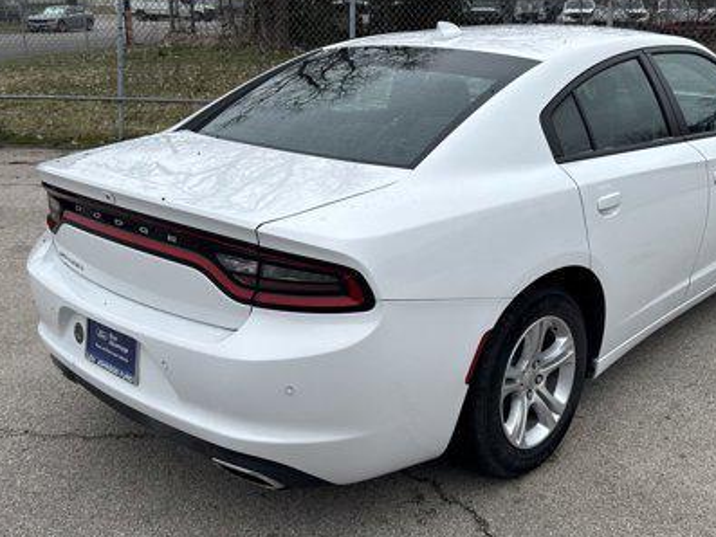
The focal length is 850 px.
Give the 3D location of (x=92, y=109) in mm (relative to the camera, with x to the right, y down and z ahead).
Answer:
(-3792, -2296, 12520)

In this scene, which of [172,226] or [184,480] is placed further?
[184,480]

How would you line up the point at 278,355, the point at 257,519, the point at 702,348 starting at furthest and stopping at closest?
the point at 702,348, the point at 257,519, the point at 278,355

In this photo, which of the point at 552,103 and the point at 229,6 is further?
the point at 229,6

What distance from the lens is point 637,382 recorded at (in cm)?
378

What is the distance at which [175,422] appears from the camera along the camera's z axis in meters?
2.58

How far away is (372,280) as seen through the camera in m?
2.34

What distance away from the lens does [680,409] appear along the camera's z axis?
3523mm

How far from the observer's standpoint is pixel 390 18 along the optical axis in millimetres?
11288

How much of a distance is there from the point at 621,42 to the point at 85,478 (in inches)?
110

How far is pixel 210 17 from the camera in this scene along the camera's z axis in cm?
1373

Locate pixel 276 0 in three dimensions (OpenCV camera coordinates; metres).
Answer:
(-1.13, -3.77, 12.08)

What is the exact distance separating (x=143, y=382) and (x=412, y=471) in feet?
3.47

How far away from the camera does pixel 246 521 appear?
2.87 m

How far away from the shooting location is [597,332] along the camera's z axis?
10.7 feet

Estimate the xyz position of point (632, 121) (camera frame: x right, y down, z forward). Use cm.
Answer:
(115, -62, 348)

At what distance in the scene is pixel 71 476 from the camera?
317cm

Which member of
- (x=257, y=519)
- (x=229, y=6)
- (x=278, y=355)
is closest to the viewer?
(x=278, y=355)

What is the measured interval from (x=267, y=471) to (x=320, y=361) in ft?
1.30

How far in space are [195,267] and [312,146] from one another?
733mm

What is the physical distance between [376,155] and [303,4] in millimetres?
10472

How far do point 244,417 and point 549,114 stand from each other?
5.14 ft

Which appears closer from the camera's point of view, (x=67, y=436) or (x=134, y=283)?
(x=134, y=283)
